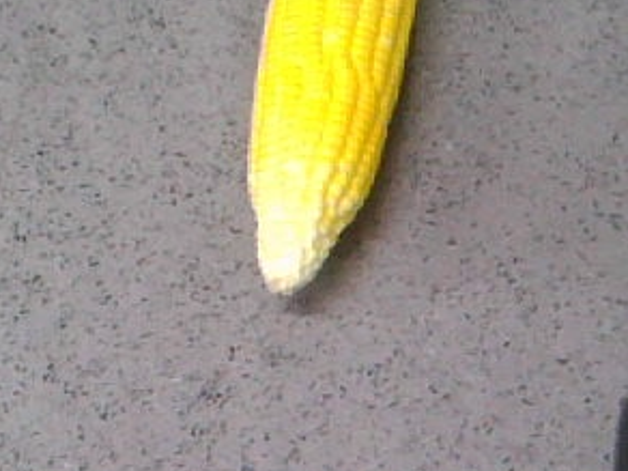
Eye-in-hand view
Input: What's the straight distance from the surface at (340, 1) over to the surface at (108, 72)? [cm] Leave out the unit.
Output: 9.7
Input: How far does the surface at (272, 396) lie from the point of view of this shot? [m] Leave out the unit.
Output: 0.310
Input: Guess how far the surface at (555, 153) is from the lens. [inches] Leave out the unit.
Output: 14.4
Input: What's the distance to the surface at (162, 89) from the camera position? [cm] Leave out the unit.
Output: 38.7
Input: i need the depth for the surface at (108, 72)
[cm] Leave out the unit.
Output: 39.3
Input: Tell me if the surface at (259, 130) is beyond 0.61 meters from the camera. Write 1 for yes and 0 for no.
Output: 0
